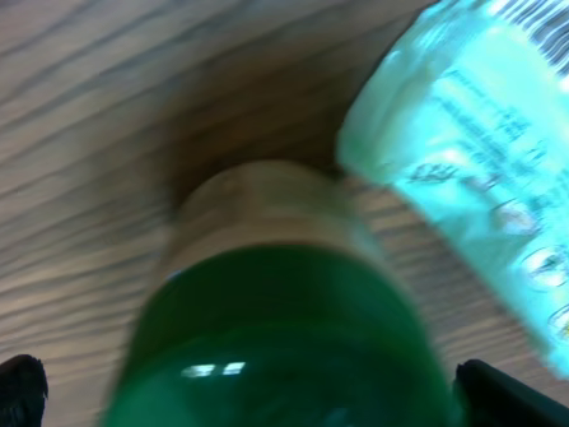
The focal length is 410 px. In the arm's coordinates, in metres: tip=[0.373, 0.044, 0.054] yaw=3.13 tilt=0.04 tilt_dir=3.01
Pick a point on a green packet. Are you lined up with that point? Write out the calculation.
Green packet: pixel (507, 123)
Where the gripper would land: (252, 253)
Gap right in the picture ~ 0.062 m
Gap up in the picture ~ 0.053 m
Picture right, in the arm's axes = (cos(yaw), sin(yaw)) = (cos(3.13), sin(3.13)) = (-1.000, 0.012)
Picture up, in the arm's axes = (-sin(yaw), cos(yaw)) = (-0.012, -1.000)
Move = gap right * picture right + gap up * picture up = 0.062 * (-1.000, 0.012) + 0.053 * (-0.012, -1.000) = (-0.063, -0.052) m
Goal = tip + move = (0.373, 0.044) + (-0.063, -0.052) = (0.310, -0.008) m
Length of the move = sqrt((-0.063)**2 + (-0.052)**2) = 0.082 m
Lined up (within 0.02 m)? 0.082 >= 0.02, so no
